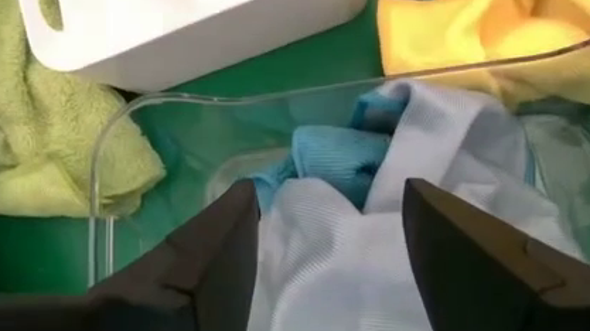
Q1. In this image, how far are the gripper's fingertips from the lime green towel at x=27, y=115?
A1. Around 10.1 in

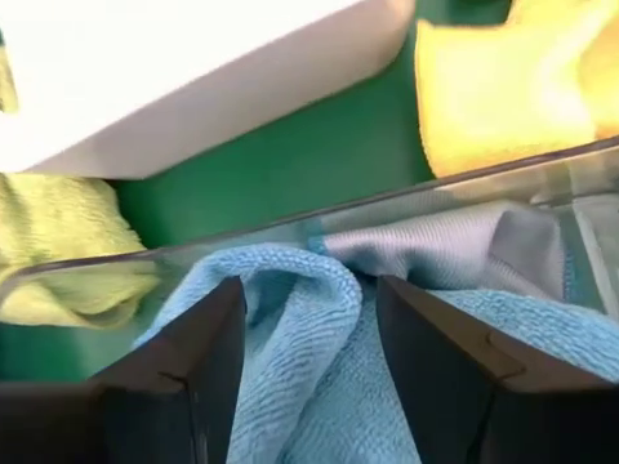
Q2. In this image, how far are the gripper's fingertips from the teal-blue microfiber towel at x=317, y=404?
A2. Around 1.4 in

